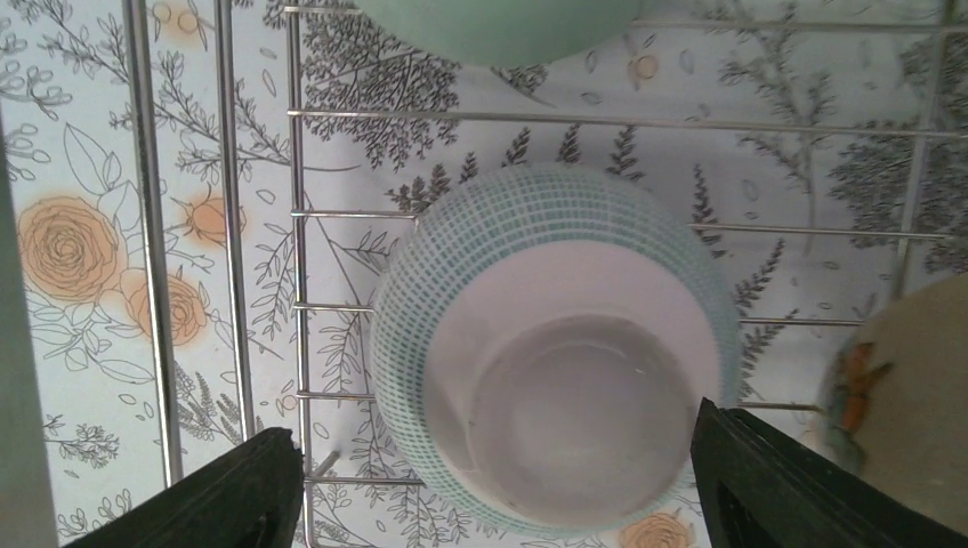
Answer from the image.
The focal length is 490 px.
TCP lateral offset to the mint green bowl located at <529, 206> (inches; use signs: + is right): 0.3
wrist cam up-down from the gripper's centerline to the mint green bowl located at <529, 206> (inches; use signs: + is down): -1.4
